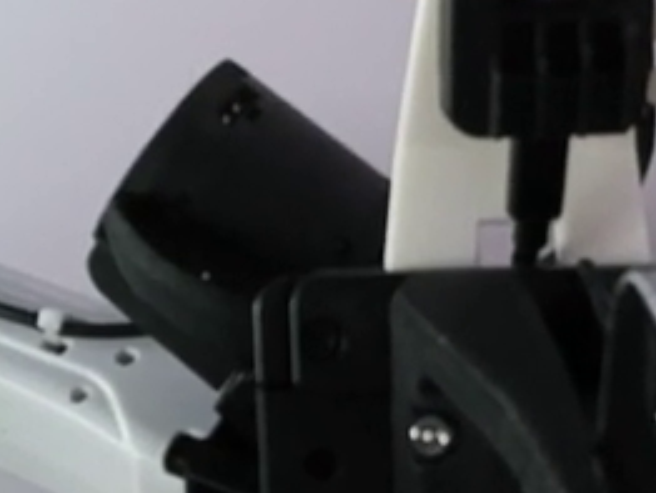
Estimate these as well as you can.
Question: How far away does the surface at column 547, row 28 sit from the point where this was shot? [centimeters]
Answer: 20.7 cm

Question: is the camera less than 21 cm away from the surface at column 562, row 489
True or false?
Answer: True

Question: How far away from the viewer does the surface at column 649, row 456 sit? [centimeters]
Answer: 13.8 cm

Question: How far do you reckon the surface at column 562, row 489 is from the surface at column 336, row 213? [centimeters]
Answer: 14.7 cm

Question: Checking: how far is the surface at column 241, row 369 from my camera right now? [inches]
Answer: 12.5 in

